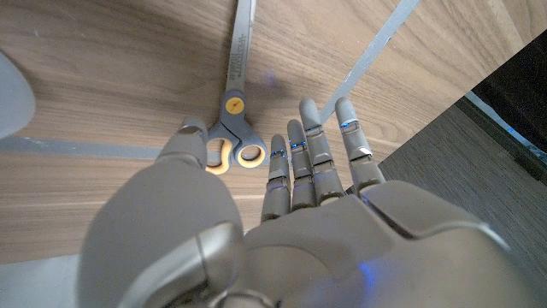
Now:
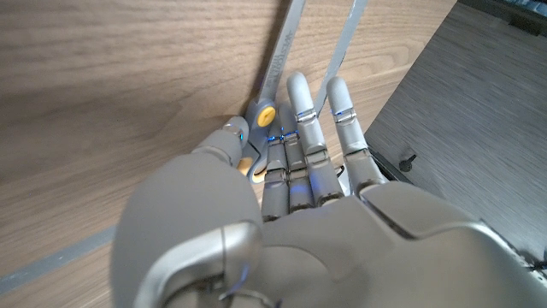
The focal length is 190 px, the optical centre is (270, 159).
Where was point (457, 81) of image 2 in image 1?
[456, 178]
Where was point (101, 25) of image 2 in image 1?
out of view
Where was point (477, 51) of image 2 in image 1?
[481, 159]
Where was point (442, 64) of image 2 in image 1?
[448, 157]
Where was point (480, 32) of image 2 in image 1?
[489, 144]
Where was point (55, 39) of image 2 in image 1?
out of view
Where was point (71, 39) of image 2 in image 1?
out of view
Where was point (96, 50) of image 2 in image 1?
out of view
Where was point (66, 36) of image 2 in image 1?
out of view
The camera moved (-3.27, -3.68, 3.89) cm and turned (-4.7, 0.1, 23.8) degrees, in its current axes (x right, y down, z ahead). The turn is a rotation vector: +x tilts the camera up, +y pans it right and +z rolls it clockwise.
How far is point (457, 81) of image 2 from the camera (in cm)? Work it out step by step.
In image 1: (456, 178)
Lens distortion: small, but non-square pixels can throw off triangulation
Depth: about 110.2 cm
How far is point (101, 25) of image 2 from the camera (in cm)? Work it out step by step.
In image 1: out of view, so can't triangulate
Depth: about 6.9 cm
